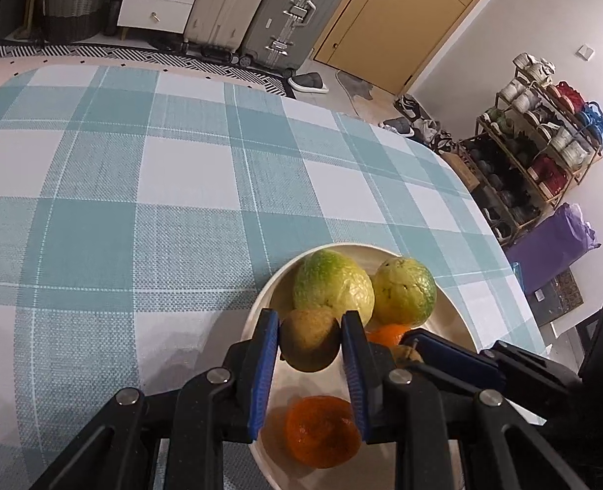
The z-distance from the camera to the point at [76, 243] is 16.0 cm.
For the point at [445, 74] versus the point at [137, 339], closer to the camera is the point at [137, 339].
The camera sees the point at [189, 63] at a depth of 119.5 cm.
The vector from the point at [381, 470] to the point at [137, 339] has a length of 17.7 cm.
In the comparison between the point at [387, 6] and the point at [381, 470], the closer to the camera is the point at [381, 470].
The camera is separated from the point at [429, 80] by 220.9 cm.
The point at [445, 74] and the point at [387, 6] are 79.3 cm apart.
